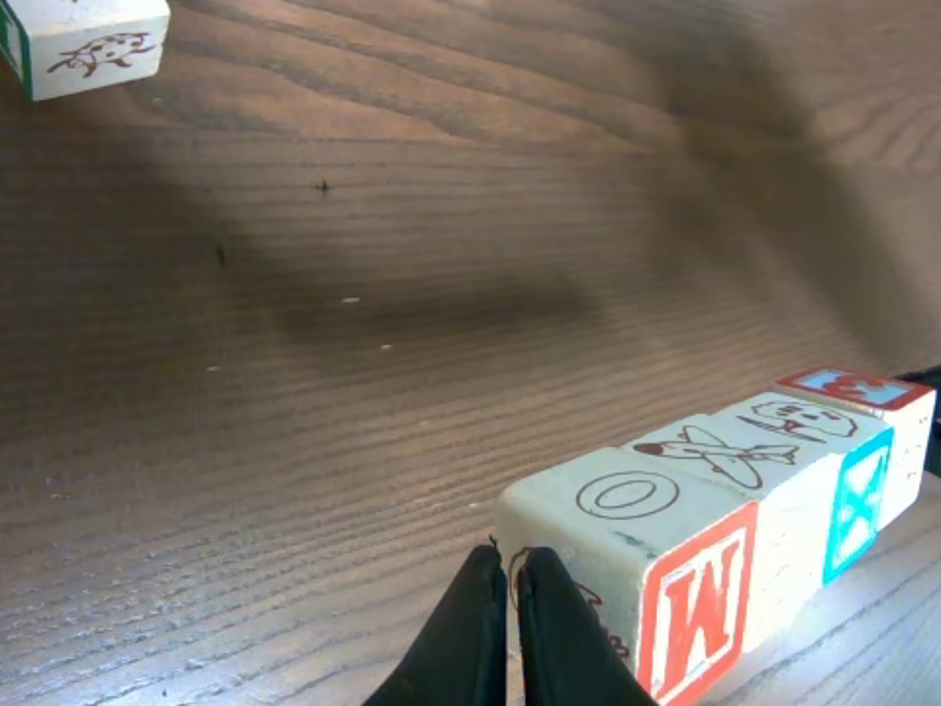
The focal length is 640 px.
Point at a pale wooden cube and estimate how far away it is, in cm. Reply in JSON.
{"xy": [792, 469], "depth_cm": 11.4}
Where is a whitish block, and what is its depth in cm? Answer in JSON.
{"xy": [77, 46], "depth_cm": 13.9}
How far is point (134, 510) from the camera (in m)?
0.15
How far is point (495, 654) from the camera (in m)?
0.07
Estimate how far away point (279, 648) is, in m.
0.17
